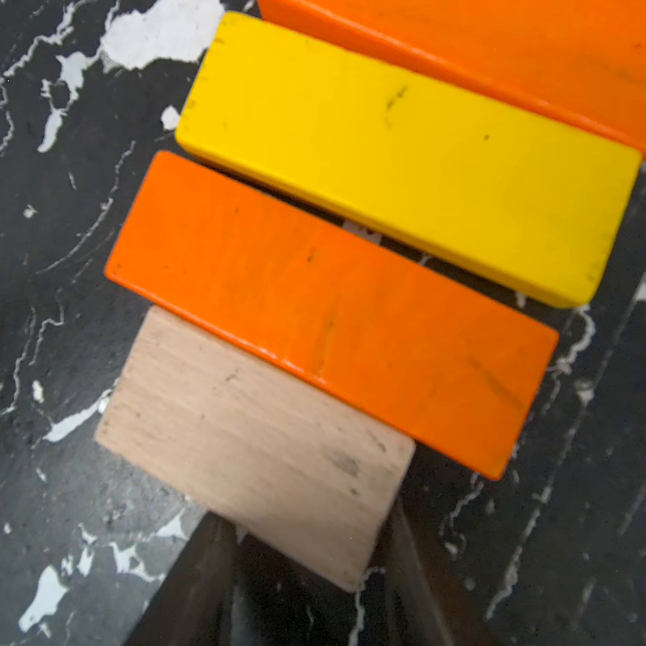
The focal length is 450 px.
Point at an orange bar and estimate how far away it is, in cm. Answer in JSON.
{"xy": [381, 332], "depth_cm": 8.9}
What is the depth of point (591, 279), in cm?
8.5
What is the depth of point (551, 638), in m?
0.092
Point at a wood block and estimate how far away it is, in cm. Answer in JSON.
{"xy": [237, 433], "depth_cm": 8.9}
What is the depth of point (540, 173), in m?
0.089
